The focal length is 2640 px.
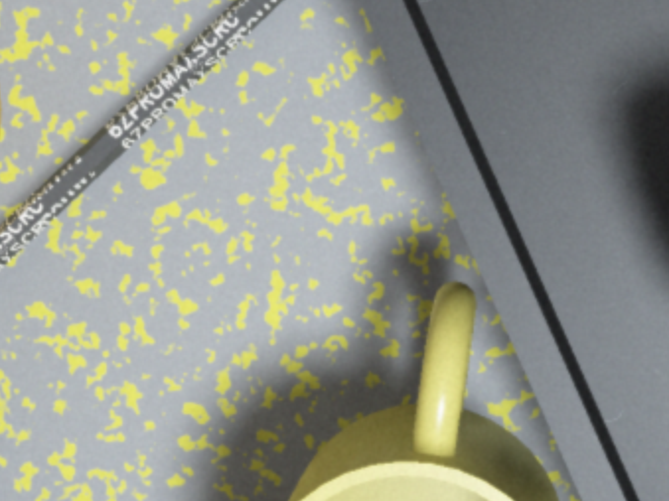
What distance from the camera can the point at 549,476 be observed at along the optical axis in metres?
0.67

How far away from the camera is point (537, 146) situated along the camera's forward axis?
663 millimetres

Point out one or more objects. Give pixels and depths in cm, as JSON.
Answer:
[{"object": "pencil", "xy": [139, 115], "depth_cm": 66.5}]

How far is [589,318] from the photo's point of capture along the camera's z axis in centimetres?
66.5

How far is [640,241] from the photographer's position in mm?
663

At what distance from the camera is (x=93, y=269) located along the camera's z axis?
67.7 centimetres

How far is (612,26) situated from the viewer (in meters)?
0.66

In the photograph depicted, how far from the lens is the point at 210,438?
2.226ft
